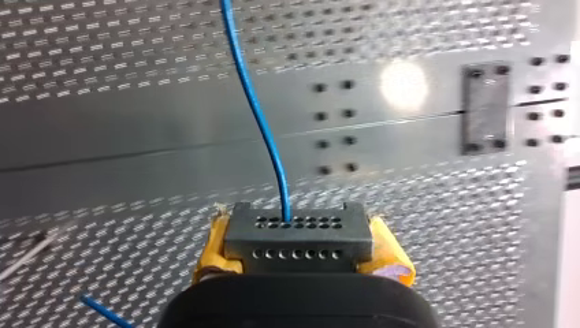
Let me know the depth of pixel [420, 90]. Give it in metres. The camera sees pixel [420, 90] at a depth of 0.449 metres.
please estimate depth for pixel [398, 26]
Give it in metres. The camera sees pixel [398, 26] at a depth of 0.431 metres.
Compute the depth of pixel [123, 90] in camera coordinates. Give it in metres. The z-distance from the camera to pixel [123, 90] is 0.419 metres.
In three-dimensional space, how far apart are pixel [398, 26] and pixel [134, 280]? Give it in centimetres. distance from pixel [398, 26] to pixel [134, 280] is roughly 39.9 centimetres
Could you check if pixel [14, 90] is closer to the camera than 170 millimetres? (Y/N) N
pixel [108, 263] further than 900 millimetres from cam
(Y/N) N
